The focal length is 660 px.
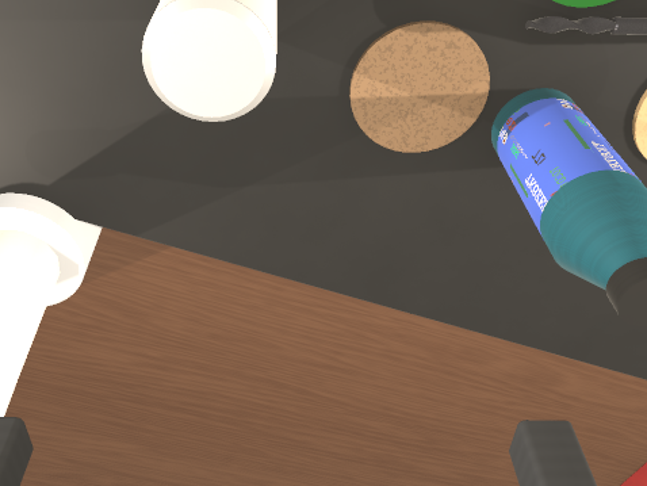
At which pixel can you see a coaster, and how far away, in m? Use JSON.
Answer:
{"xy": [420, 87], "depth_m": 0.405}

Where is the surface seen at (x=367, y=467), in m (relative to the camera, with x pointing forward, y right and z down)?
(2.120, 0.138, 0.712)

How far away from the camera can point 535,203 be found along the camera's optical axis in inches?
14.11

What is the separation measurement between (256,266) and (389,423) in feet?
5.269

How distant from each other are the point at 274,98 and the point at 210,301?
4.263 ft

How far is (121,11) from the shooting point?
1.212 ft

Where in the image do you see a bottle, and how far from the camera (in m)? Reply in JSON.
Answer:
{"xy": [588, 205], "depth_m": 0.323}

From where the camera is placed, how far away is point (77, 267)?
455 millimetres

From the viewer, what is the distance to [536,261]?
50.1 cm

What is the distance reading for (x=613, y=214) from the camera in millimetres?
317

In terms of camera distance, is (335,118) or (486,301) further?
(486,301)

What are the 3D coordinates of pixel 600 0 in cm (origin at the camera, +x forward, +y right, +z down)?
(37.9, 15.8, -13.8)

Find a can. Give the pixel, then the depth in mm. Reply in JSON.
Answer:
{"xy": [215, 26], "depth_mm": 245}

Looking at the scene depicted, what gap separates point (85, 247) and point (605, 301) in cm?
39.8

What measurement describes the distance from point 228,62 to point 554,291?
35.9cm

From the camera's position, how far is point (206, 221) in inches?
18.18

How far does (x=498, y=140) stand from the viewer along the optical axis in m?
0.416

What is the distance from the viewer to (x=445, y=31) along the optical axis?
384 millimetres
